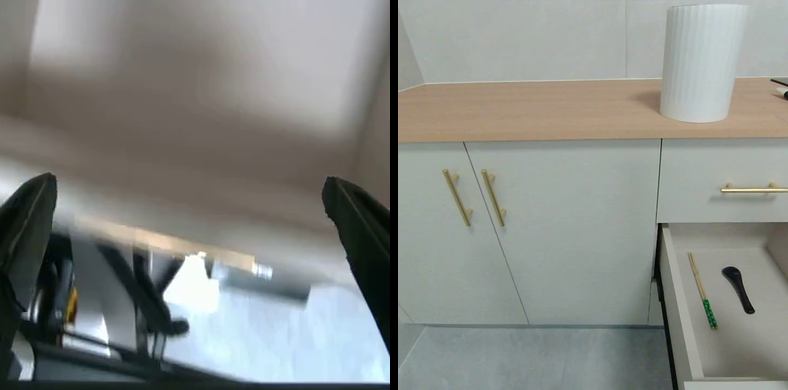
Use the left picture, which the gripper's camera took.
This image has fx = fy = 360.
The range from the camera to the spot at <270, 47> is 350 mm.
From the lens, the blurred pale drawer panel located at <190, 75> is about 350 mm away.
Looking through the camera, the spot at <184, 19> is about 344 mm away.
